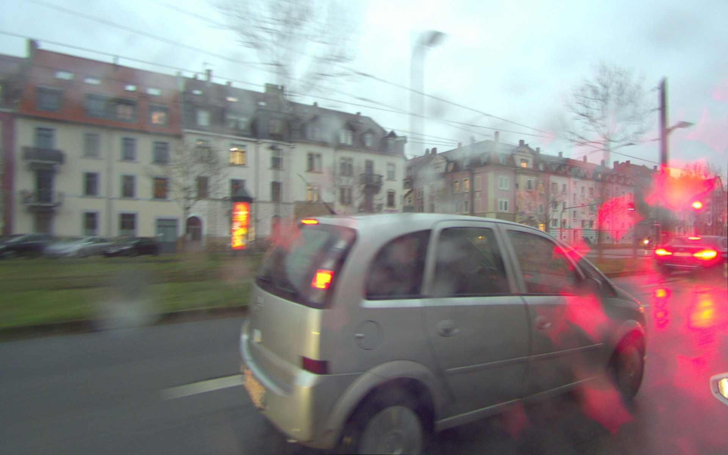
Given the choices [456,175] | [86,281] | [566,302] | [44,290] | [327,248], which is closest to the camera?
[327,248]

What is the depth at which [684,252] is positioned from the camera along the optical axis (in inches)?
508

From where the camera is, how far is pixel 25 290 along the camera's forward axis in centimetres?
872

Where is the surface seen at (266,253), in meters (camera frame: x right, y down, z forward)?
(-0.52, 0.12, 1.92)

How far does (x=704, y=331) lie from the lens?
577 centimetres

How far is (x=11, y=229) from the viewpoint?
97.2 ft

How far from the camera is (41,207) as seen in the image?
30.6 m

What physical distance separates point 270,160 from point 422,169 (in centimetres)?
2109

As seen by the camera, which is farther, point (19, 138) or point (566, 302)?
point (19, 138)

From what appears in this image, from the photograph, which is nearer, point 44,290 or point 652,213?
point 44,290

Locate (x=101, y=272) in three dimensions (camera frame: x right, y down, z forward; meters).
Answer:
(-9.21, 1.41, 12.96)

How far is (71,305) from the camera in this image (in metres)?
6.30

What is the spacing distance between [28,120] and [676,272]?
43.1m

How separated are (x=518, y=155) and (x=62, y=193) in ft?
196

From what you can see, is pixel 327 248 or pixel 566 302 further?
pixel 566 302

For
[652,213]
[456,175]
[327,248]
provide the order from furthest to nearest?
[456,175]
[652,213]
[327,248]

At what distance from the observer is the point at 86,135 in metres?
32.5

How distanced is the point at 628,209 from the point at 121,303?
52.0m

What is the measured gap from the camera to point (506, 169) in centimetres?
6047

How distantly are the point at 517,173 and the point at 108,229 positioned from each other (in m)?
55.6

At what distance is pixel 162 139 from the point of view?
35.1m

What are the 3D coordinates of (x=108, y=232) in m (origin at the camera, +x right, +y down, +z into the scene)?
(-22.77, 0.19, 32.91)

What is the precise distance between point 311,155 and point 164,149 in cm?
1480
